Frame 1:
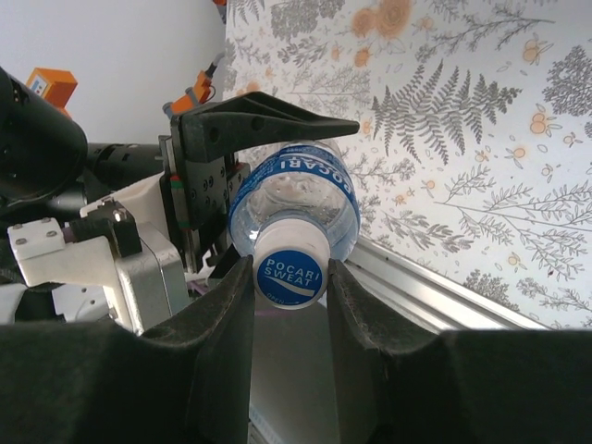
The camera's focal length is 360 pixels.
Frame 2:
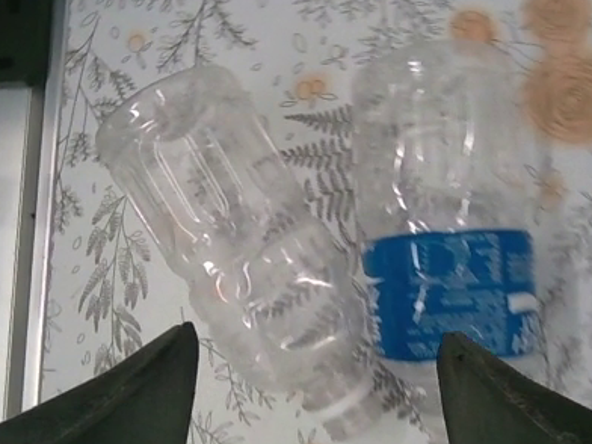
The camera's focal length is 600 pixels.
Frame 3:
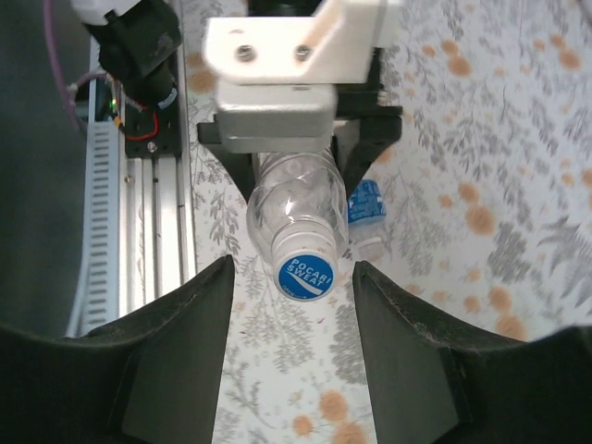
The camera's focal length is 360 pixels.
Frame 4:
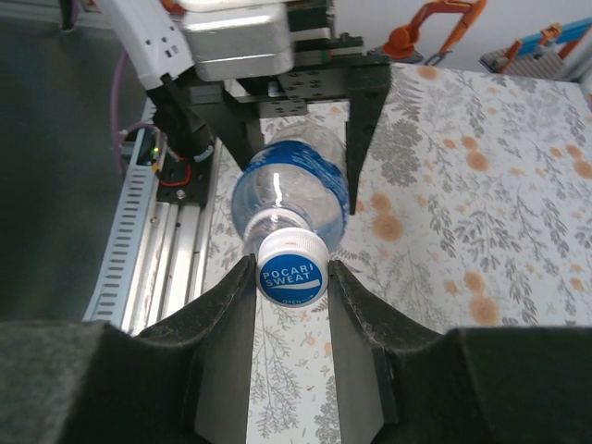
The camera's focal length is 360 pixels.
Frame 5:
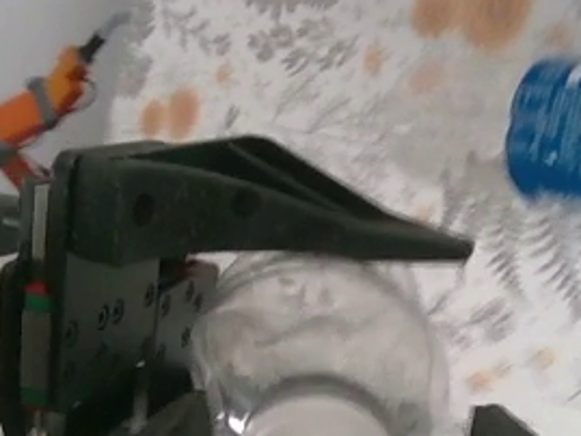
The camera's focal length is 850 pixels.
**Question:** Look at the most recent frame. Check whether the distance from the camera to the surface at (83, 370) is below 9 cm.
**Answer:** No

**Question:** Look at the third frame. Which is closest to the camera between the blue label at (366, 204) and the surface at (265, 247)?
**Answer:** The surface at (265, 247)

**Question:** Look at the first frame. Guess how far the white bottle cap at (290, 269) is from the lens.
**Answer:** 13.3 cm

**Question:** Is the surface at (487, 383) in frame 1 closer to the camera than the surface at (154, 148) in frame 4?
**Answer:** Yes

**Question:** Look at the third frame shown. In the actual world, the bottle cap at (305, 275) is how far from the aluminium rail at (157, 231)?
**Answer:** 33.7 cm

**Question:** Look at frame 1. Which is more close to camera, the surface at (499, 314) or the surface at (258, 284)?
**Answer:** The surface at (258, 284)

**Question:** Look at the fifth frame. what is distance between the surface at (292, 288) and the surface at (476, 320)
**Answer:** 26.8 cm

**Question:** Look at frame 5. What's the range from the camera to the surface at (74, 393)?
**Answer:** 20.2 cm

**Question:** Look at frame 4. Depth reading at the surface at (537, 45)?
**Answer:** 75.1 cm

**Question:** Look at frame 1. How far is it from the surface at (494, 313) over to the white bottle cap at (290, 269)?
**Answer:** 29.9 cm

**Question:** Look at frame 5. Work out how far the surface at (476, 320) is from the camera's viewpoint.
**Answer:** 44.8 cm

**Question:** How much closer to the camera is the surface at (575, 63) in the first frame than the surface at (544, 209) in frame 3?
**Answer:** 23.5 cm

